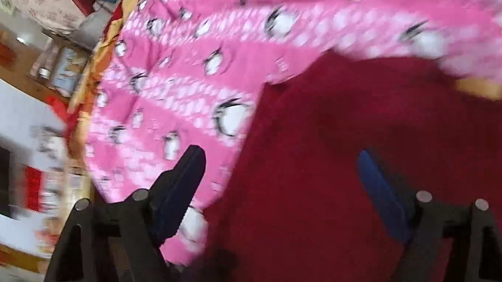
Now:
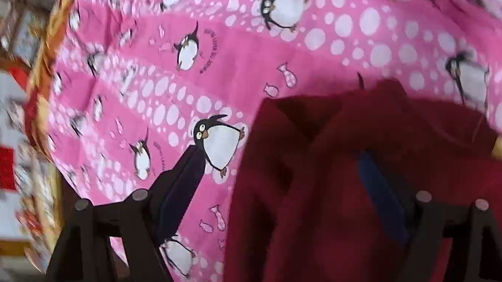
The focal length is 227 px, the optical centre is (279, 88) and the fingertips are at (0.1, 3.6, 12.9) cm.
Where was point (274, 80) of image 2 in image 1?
[272, 69]
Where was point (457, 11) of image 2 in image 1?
out of view
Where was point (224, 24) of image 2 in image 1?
[240, 40]
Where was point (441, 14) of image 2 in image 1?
[395, 0]
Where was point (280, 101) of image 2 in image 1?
[275, 83]
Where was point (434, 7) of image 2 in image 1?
out of view
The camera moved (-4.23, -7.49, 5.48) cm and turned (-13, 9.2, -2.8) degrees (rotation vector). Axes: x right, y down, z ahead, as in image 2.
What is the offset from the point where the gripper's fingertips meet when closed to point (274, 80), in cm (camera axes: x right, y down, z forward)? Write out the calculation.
Same point in image 1: (272, 69)
Lens distortion: small
Without the rotation = (272, 69) rotated by (13, -9.2, 2.8) degrees = (236, 13)
Shift in y = 13 − 80 = -67 px
Pixels from centre = 13 − 88 = -75 px
Depth = (focal length × move down − pixels from centre × move ahead) / shift = (227 × (-7.49) − (-75) × 5.48) / (-67) = (-1700.23 − (-411)) / (-67) = -1289.23 / (-67) = 19.2 cm
Right of the camera = (x − centre x) × depth / focal length = (274 − 279) × 19.2 / 227 = -0.4 cm
Down from the camera = (y − centre y) × depth / focal length = (80 − 88) × 19.2 / 227 = -0.7 cm
Offset = (right, down, depth) − fingertips = (-0.4, -0.7, 19.2) − (0.1, 3.6, 12.9) = (-0.5, -4.3, 6.3) cm
If I closed now, would that point be between the fingertips? no
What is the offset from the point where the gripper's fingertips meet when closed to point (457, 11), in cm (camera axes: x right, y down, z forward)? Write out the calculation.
Same point in image 1: out of view, so can't triangulate
Depth ≈ 14.2 cm
Right of the camera ≈ 15.3 cm
Down from the camera ≈ -6.6 cm
Offset = (right, down, depth) − fingertips = (15.3, -6.6, 14.2) − (0.1, 3.6, 12.9) = (15.2, -10.2, 1.3) cm
If I closed now, would that point be between the fingertips? no
